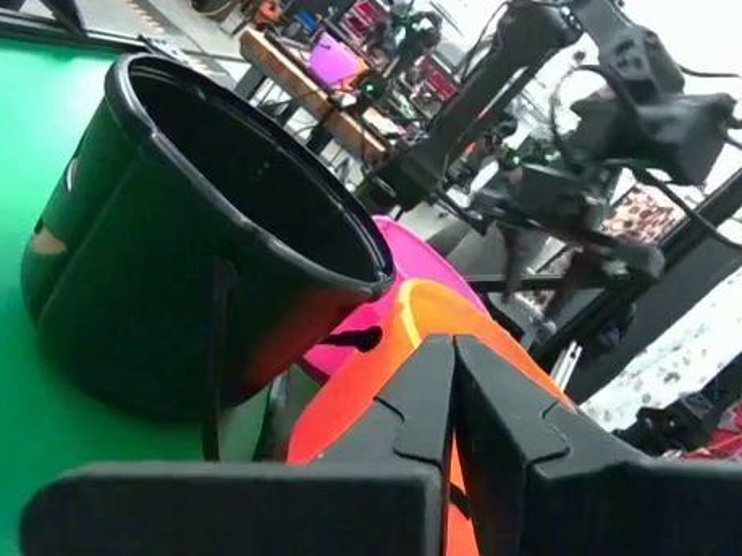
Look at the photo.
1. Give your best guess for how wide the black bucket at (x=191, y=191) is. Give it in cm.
19.7 cm
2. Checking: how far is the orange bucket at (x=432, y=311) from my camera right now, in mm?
340 mm
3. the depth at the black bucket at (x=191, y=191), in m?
0.205 m
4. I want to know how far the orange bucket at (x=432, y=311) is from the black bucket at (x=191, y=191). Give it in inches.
7.0 in
